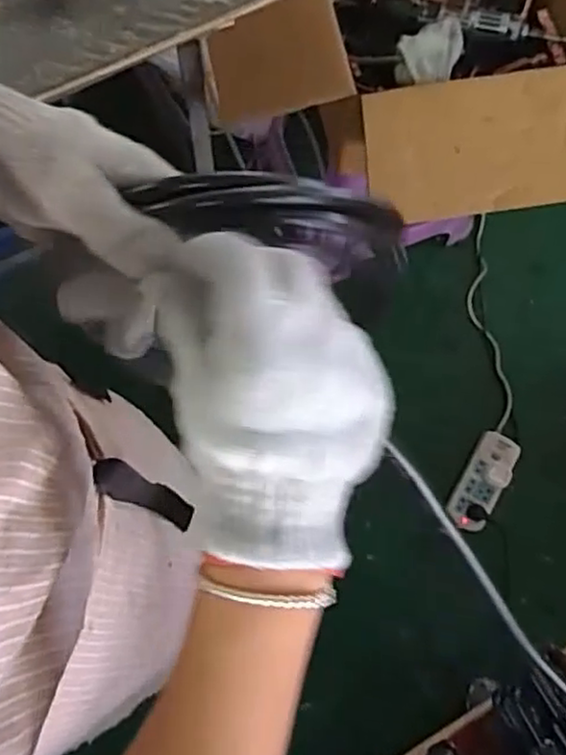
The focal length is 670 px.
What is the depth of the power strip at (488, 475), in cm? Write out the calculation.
Endpoints: (507, 436), (460, 529)
Physical size: about 20.0 cm
Size in the image = sqrt((507 - 460)^2 + (529 - 436)^2) = 104 px
Distance from the camera = focal length * physical size / size in the image = 670 * 20.0 / 104 = 128.8 cm
